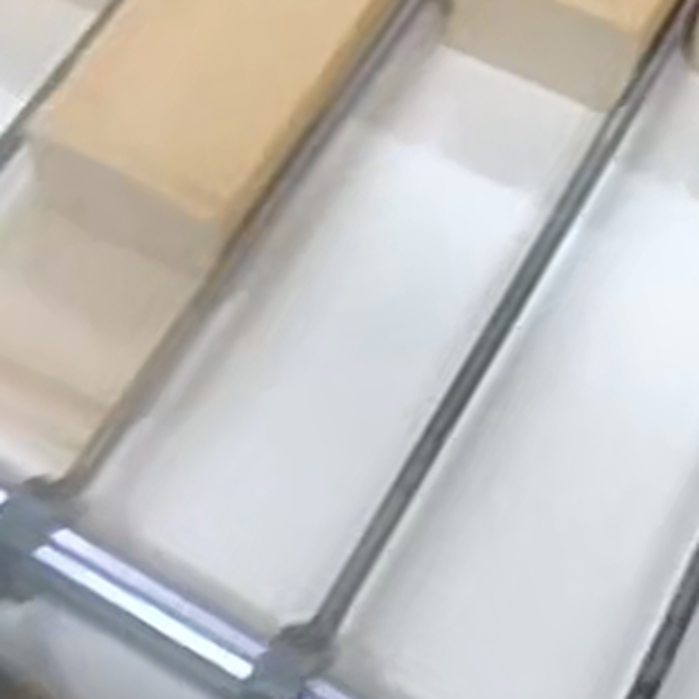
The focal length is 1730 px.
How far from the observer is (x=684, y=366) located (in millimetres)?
636

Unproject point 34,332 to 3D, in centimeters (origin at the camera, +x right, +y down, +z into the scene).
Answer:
(-10.8, -0.6, 59.4)

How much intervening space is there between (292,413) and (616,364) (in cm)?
12.9

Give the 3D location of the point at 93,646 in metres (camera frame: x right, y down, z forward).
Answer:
(-0.079, 0.091, 0.538)

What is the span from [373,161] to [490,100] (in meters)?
0.05

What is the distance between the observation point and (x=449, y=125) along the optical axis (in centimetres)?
65.2

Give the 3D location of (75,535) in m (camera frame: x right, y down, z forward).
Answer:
(-0.083, 0.056, 0.528)

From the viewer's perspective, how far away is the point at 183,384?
23.35 inches

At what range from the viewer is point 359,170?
2.142ft

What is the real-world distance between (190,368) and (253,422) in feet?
0.09

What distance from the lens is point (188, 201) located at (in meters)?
0.57

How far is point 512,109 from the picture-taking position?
65.1cm

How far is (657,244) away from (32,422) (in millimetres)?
234

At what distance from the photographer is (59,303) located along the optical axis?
0.60m

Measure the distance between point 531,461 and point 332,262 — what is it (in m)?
0.10

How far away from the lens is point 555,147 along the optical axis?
0.64 meters

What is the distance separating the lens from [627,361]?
0.64 metres

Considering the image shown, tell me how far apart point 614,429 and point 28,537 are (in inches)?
9.03
